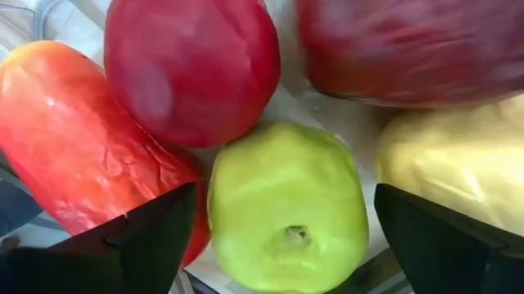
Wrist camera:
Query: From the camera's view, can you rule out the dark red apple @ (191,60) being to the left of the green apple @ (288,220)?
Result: no
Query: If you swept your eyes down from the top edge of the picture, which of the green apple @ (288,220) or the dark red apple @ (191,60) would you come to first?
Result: the dark red apple
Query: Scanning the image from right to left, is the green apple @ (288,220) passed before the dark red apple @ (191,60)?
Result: yes
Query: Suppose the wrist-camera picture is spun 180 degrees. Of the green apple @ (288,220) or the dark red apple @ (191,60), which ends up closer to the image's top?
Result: the green apple
